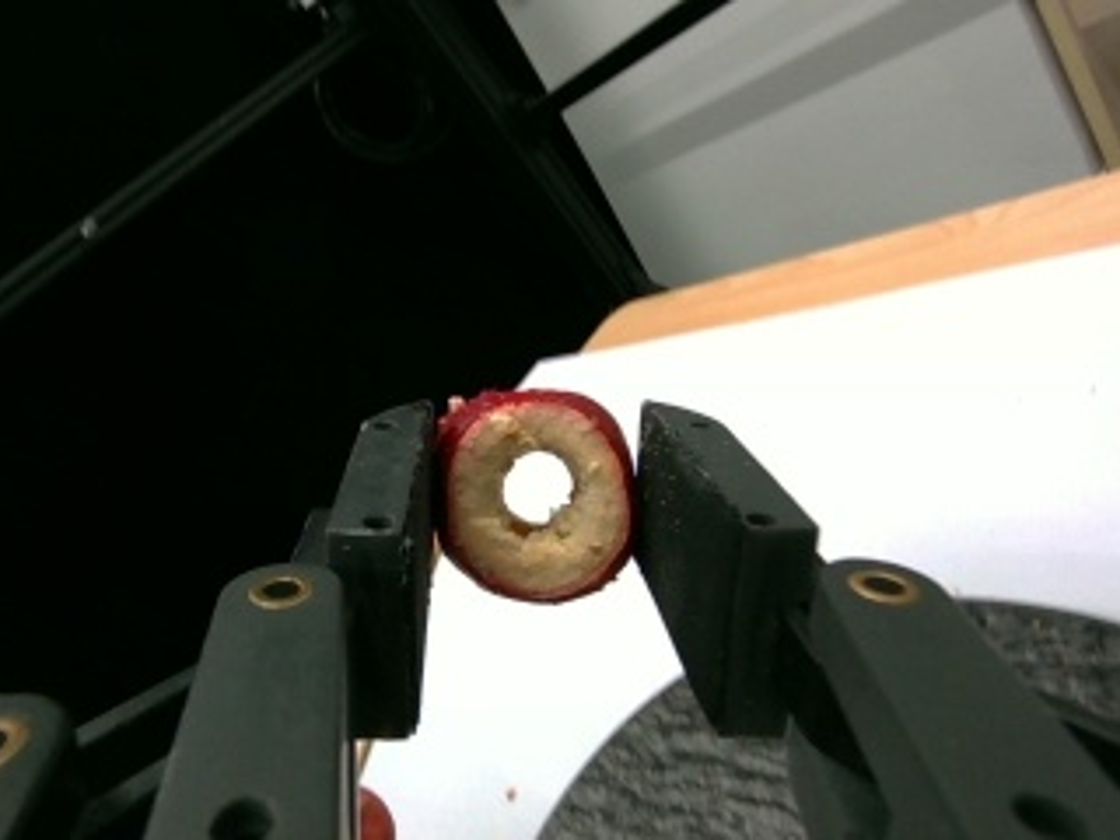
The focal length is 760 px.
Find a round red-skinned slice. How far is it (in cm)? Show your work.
Position in the image: (533, 561)
Edges: (537, 390), (537, 600)
Size in the image = 600 − 390 = 210 px
Actual size ≈ 2.3 cm
Depth = focal length × actual size / size in the image = 760 × 2.3 / 210 = 8.3 cm
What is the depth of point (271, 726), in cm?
5.2
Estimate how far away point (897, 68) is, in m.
1.316
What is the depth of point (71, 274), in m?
1.182
